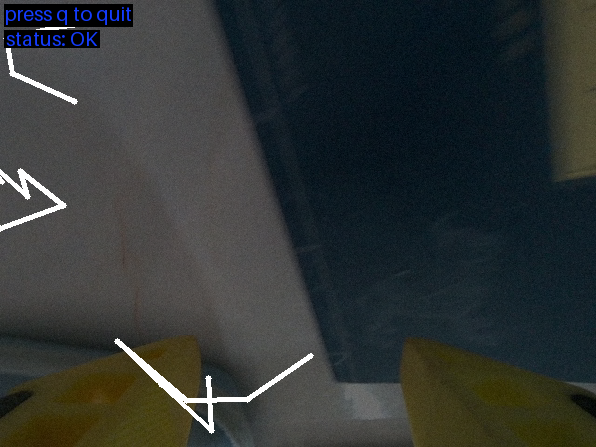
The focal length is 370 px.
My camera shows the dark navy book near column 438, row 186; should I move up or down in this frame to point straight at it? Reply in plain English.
For pointing at the dark navy book near column 438, row 186, the required shift in the wrist image is up.
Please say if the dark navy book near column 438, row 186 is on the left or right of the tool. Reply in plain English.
With the gripper as reference, the dark navy book near column 438, row 186 sits to the right.
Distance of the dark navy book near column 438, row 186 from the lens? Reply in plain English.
The distance from the camera to the dark navy book near column 438, row 186 is 0.112 m.
